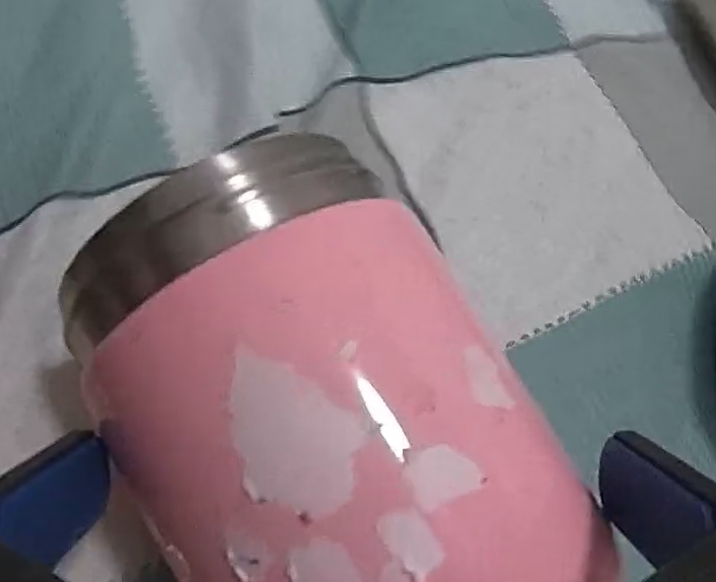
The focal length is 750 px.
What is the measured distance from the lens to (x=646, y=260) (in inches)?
9.76

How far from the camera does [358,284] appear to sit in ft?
0.391

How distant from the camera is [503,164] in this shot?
0.250m

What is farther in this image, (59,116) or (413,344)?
(59,116)

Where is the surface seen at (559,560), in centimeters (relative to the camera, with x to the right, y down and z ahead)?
(3.2, 4.3, 11.2)

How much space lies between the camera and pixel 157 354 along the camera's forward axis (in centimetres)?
11.9

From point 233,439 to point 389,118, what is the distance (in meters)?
0.155

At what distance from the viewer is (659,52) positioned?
302 millimetres

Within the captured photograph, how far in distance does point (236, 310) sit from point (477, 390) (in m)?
0.040

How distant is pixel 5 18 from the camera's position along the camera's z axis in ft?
0.711

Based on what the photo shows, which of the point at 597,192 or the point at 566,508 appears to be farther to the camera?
the point at 597,192

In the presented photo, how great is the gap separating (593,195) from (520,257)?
4.3 centimetres

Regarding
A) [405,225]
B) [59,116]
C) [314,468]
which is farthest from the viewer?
[59,116]

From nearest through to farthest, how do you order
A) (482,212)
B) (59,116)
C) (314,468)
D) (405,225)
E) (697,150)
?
(314,468)
(405,225)
(59,116)
(482,212)
(697,150)

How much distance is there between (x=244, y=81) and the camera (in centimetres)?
22.7

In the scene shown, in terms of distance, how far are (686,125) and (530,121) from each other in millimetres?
77

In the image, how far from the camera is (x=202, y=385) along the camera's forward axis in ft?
0.379

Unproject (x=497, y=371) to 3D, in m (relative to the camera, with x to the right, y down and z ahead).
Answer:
(0.023, 0.014, 0.126)

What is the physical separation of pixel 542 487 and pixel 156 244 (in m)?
0.073

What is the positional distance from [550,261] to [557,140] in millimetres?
52

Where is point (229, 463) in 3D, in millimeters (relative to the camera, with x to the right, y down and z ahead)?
(-20, 27, 113)

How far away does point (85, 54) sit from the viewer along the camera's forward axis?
0.716 ft

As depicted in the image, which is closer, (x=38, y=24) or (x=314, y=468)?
(x=314, y=468)
